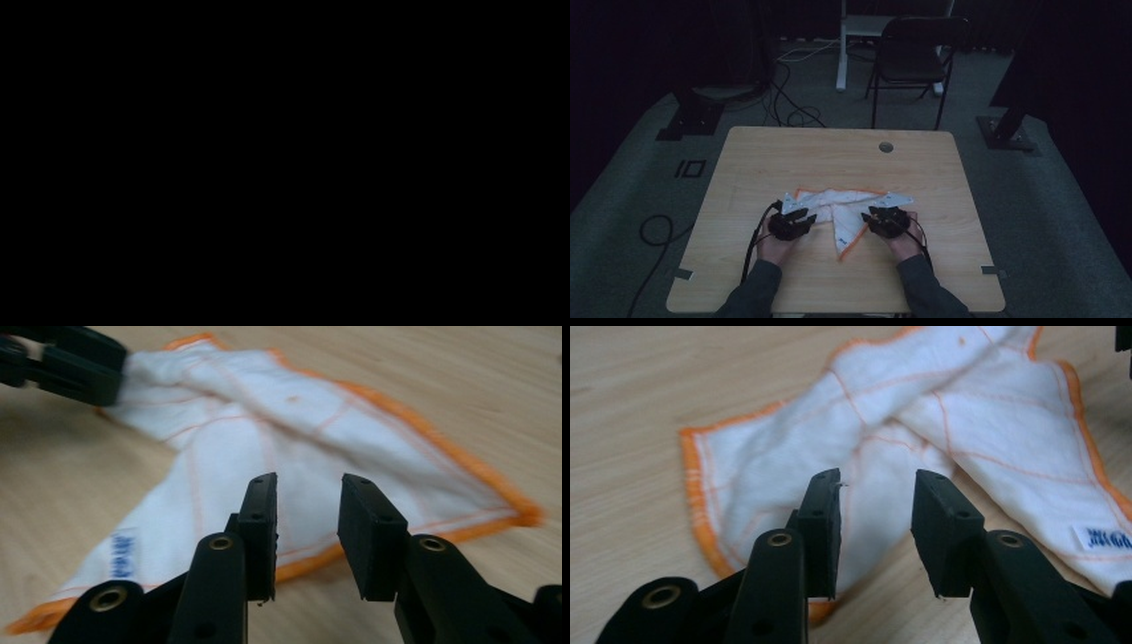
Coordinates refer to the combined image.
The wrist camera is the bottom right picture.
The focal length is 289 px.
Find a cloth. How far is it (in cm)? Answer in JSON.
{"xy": [888, 439], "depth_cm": 15.5}
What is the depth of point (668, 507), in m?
0.138
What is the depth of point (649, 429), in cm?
16.2
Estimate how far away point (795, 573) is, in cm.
6.0
